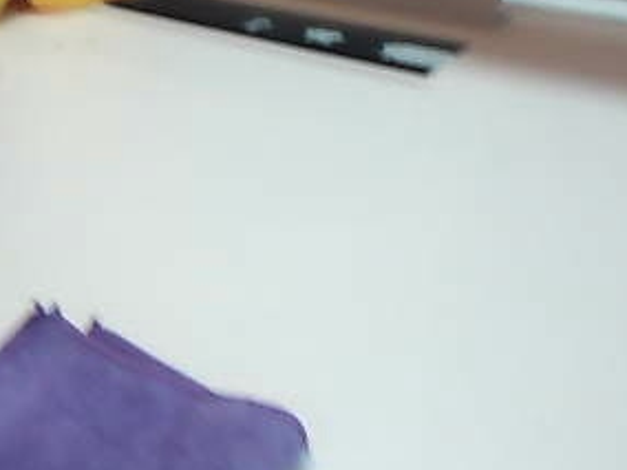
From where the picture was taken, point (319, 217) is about 57 cm away.
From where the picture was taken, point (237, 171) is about 63 cm away.
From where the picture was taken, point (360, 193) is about 59 cm away.
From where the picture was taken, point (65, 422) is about 43 cm away.
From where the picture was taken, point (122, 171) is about 64 cm away.
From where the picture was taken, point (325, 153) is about 64 cm away.
